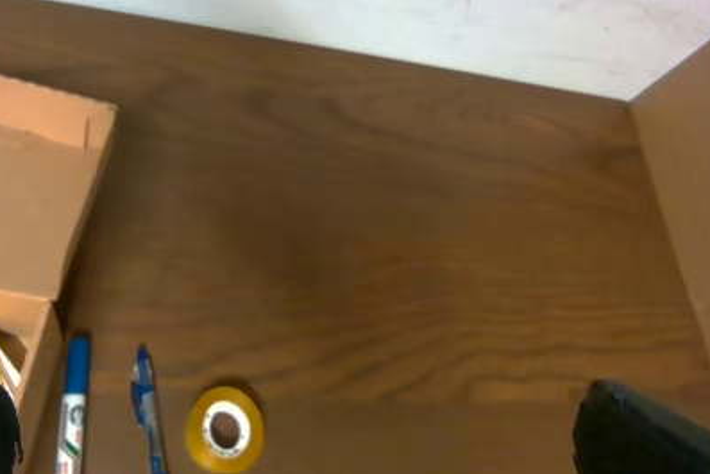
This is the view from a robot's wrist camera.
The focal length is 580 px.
Query: Would a gripper nudging the blue pen at (143,397) straight to the image's vertical midline push it left or right?
Result: right
Query: Would the blue pen at (143,397) sit on the right once the photo is rotated through 180 degrees?
Result: yes
